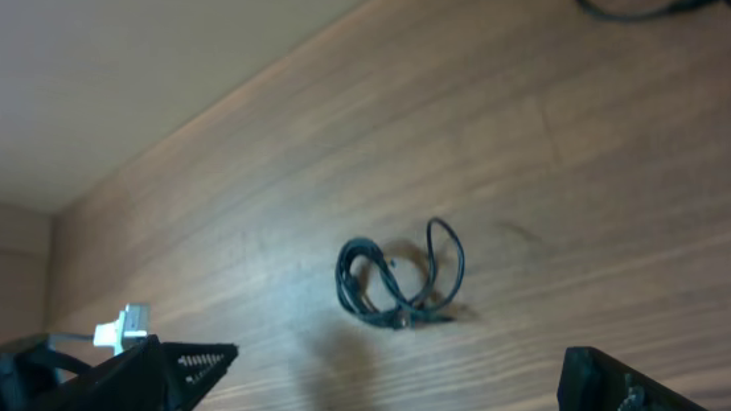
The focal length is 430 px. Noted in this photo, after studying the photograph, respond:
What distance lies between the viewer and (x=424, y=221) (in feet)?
1.785

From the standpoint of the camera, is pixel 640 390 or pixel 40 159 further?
pixel 40 159

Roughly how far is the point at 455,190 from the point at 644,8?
29.0 centimetres

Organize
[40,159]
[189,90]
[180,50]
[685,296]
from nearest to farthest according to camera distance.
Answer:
[685,296] → [180,50] → [189,90] → [40,159]

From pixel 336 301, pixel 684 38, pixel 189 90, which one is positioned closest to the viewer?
pixel 684 38

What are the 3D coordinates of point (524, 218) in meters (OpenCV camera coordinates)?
(0.179, 0.015, 0.483)

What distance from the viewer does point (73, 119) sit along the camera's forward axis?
2.560 ft

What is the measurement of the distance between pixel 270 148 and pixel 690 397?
2.050ft

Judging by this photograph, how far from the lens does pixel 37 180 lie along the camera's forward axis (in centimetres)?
91.2

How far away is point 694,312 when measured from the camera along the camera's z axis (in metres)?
0.386

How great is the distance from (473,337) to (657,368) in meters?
0.173

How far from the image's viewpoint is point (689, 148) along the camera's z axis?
1.372 feet

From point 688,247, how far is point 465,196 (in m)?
0.227

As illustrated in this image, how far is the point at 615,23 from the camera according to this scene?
0.484 m

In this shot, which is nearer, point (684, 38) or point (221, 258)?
point (684, 38)

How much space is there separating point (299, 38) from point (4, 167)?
650 mm

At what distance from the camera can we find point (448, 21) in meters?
0.599

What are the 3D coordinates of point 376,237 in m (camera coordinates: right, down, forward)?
(0.014, 0.043, 0.575)

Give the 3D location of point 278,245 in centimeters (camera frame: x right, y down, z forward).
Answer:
(-13.3, 6.1, 65.7)

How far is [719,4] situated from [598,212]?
9.65 inches

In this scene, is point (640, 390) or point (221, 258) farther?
point (221, 258)

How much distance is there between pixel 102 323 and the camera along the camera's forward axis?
2.745ft

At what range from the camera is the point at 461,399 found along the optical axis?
0.469m
